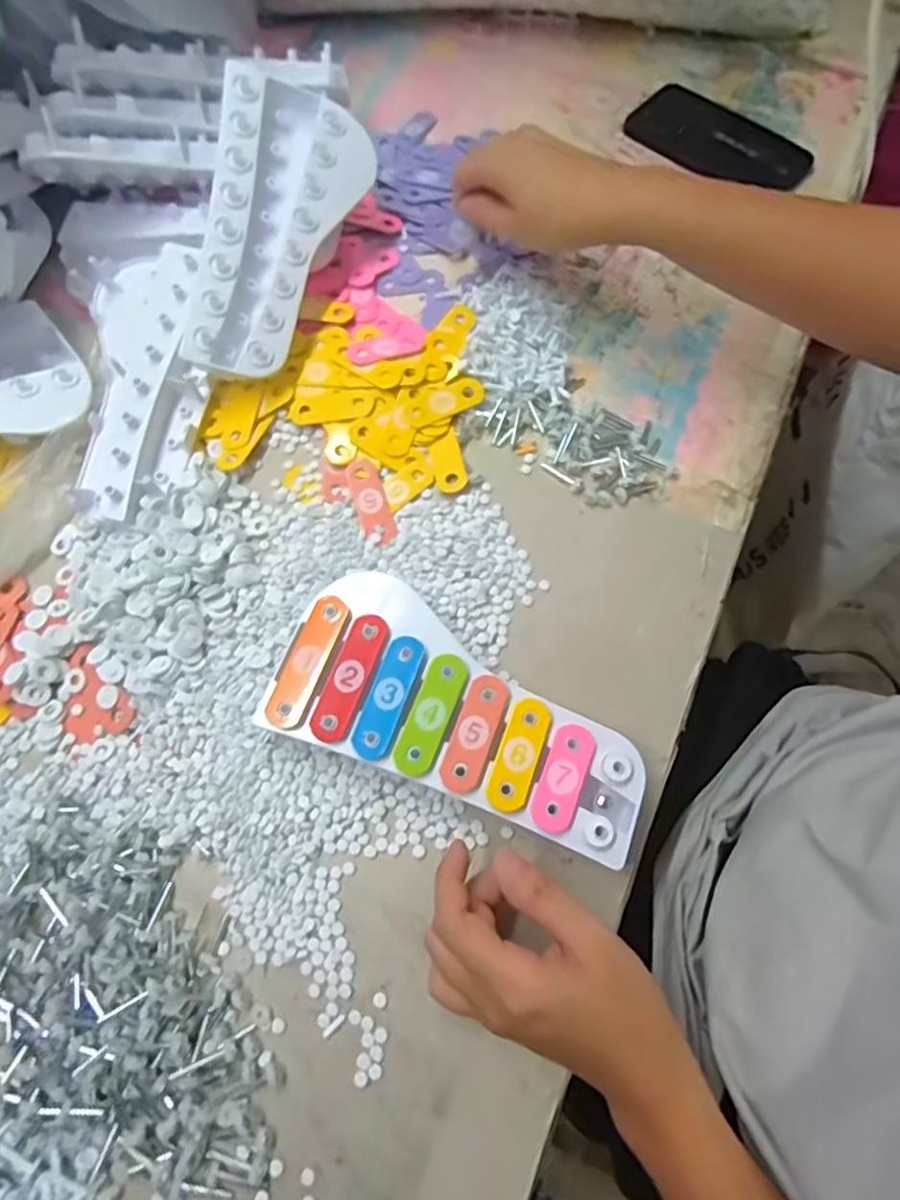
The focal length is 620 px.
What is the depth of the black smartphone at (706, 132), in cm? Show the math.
Edges: (637, 106), (801, 184)
True size across the view ≈ 16.4 cm
Size in the image = √((801 - 637)² + (184 - 106)²) = 182 px
Depth = focal length × true size / size in the image = 620 × 16.4 / 182 = 55.9 cm
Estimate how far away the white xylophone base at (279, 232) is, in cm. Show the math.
Edges: (299, 86), (251, 380)
True size across the view ≈ 22.7 cm
Size in the image = √((299 - 251)² + (380 - 86)²) = 298 px
Depth = focal length × true size / size in the image = 620 × 22.7 / 298 = 47.2 cm
